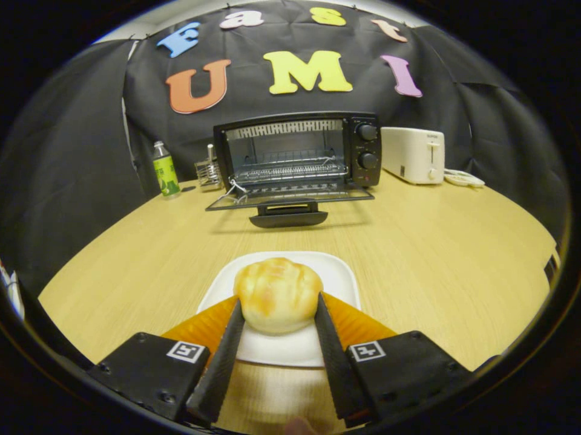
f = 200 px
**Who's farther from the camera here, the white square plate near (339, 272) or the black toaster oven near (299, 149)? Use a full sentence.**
Of the white square plate near (339, 272) and the black toaster oven near (299, 149), the camera is farther from the black toaster oven.

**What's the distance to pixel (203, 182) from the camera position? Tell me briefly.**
Measured from the camera, pixel (203, 182) is 52.7cm away.

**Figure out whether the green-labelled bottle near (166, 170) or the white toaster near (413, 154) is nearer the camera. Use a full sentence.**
Measured from the camera, the closer of the white toaster near (413, 154) and the green-labelled bottle near (166, 170) is the white toaster.

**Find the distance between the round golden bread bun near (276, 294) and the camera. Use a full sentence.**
In this image, the depth of the round golden bread bun near (276, 294) is roughly 12.3cm.

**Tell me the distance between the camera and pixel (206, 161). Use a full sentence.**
Relative to the camera, pixel (206, 161) sits at a depth of 48.7cm.

